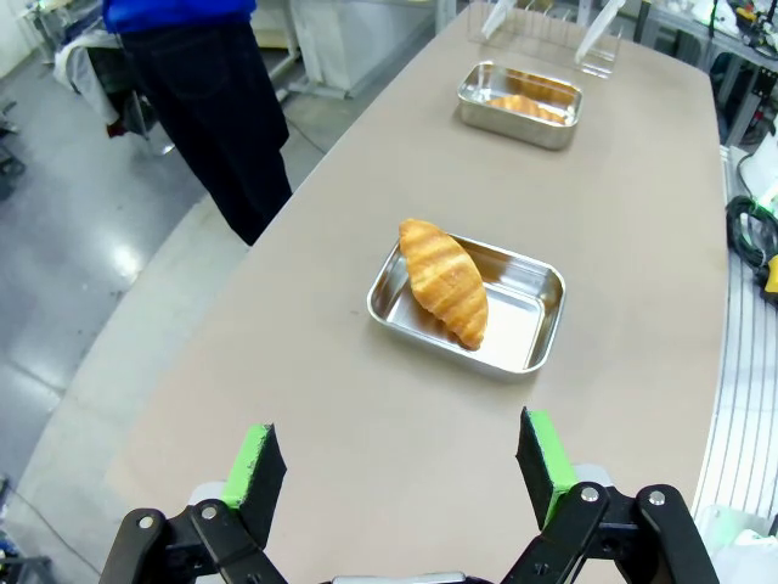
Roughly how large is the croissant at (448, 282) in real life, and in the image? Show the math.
Real size ~ 12.6 cm
Edges: (400, 234), (487, 321)
Apparent size = sqrt((487 - 400)**2 + (321 - 234)**2) = 123 px
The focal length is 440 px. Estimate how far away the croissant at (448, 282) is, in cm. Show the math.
Depth = focal length * real size / apparent size = 440 * 12.6 / 123 = 45.1 cm
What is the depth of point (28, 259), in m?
1.843
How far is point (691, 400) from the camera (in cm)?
40.4
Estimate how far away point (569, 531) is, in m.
0.081
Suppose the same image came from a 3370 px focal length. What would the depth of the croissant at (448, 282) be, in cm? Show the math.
Depth = focal length * real size / apparent size = 3370 * 12.6 / 123 = 345.2 cm
